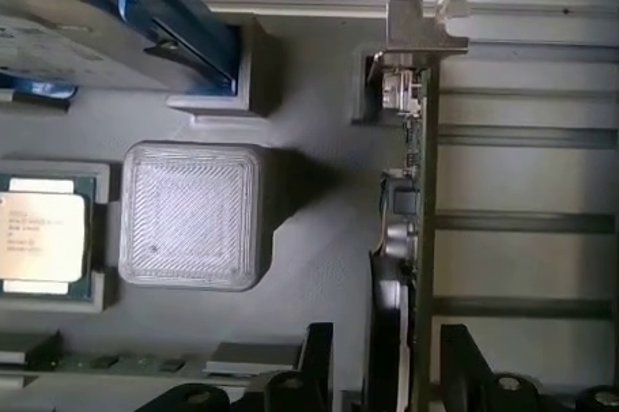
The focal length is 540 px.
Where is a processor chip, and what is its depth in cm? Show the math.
Pixel: (37, 230)
Opposite edges: (34, 280), (38, 193)
Apparent size = √((38 − 34)² + (280 − 193)²) = 87 px
True size ≈ 3.8 cm
Distance = focal length × true size / apparent size = 540 × 3.8 / 87 = 23.6 cm
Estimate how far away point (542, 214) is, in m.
0.249
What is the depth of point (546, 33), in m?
0.252
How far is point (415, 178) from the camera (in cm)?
17.7
